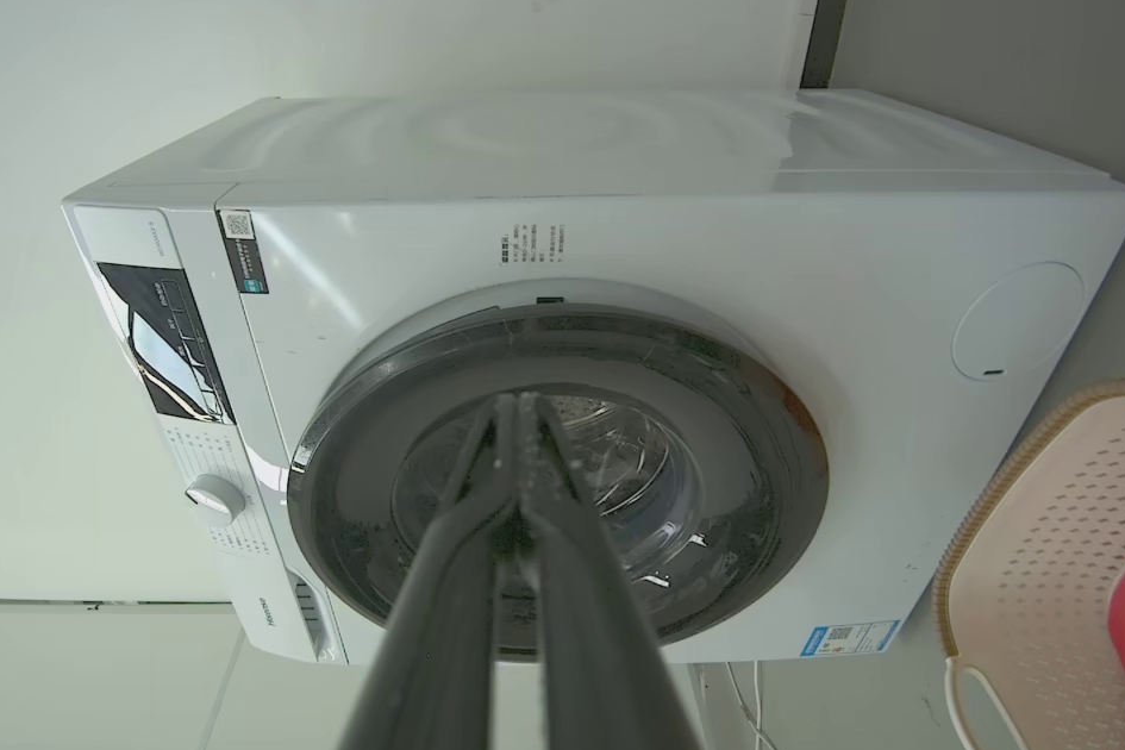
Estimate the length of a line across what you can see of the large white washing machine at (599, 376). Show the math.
Real span ~ 83.8 cm
Endpoints: (142, 378), (1048, 375)
Span in the image = sqrt((1048 - 142)**2 + (378 - 375)**2) = 906 px
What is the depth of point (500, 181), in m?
0.458
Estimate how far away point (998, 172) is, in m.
0.473
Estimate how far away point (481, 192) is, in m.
0.436
